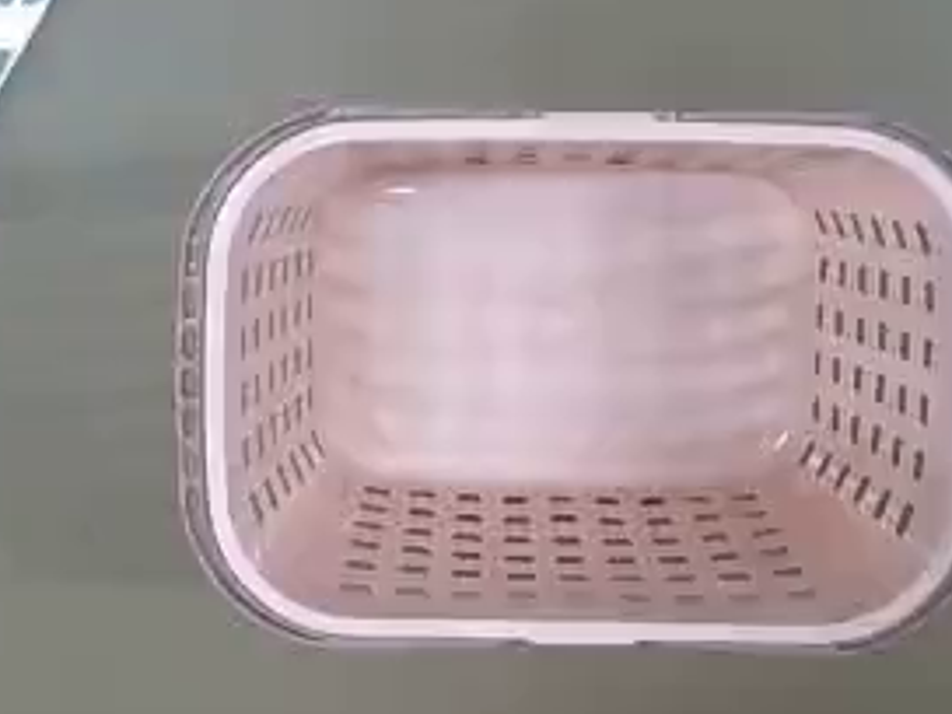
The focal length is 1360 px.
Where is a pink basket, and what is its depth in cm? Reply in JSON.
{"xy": [547, 379], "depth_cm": 66.7}
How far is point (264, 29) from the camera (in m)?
0.649
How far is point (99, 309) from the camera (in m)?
0.670
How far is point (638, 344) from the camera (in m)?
0.663
